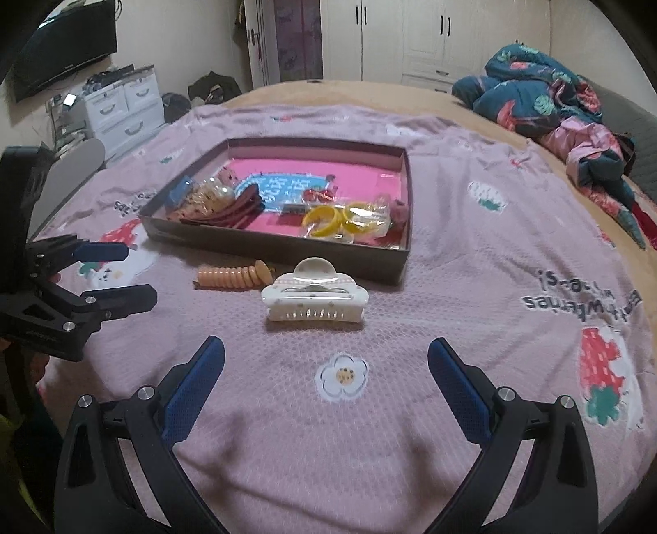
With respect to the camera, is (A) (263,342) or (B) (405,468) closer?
(B) (405,468)

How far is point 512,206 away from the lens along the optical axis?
0.273m

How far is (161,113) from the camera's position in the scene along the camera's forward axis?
1.118 m

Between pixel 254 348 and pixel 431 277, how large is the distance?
0.160m

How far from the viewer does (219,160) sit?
37.4 cm

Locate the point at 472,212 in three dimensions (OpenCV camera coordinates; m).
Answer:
(0.177, -0.069, 0.263)

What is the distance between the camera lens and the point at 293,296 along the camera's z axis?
17.4cm

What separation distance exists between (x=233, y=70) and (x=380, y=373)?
3084mm

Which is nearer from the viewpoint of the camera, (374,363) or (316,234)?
(374,363)

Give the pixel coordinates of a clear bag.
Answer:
[345, 222]

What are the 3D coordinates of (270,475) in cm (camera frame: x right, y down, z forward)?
(-3.2, 12.0, 10.8)

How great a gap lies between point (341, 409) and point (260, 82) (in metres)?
3.087

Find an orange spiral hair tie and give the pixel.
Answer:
(234, 275)

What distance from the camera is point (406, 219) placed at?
9.04 inches

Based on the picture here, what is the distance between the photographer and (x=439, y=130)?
475 mm

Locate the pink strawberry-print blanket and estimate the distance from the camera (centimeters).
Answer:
(472, 288), 20.0 centimeters

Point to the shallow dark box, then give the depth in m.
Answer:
(283, 247), 0.210 m

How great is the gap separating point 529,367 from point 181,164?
0.563 metres

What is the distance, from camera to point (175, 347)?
0.548 ft

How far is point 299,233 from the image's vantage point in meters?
0.255
